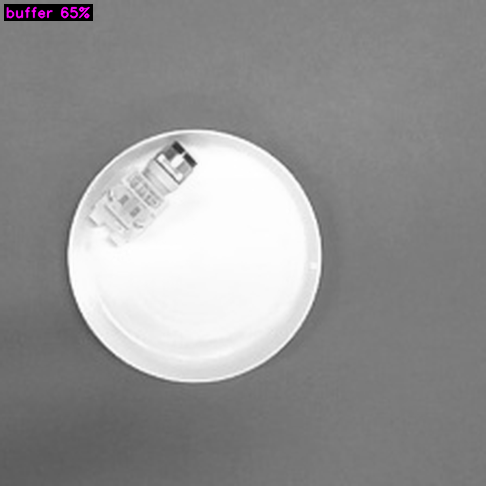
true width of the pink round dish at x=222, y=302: 18.6 cm
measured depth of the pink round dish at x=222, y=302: 62.9 cm
